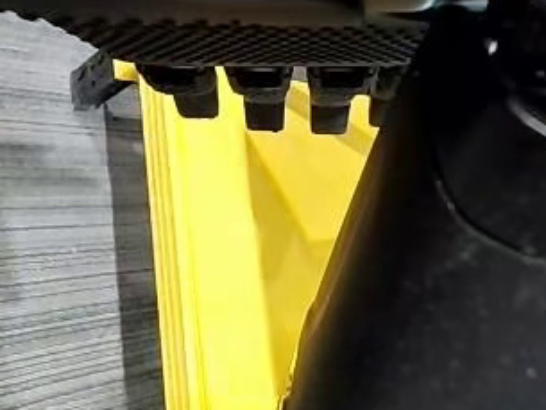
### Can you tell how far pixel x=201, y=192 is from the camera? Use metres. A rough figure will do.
0.54 metres

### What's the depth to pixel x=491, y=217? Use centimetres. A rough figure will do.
7 centimetres

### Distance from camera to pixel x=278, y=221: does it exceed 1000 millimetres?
no

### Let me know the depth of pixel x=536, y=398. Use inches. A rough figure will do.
3 inches

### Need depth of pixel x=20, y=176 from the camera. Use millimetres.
622 millimetres

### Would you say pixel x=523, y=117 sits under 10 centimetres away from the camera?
yes

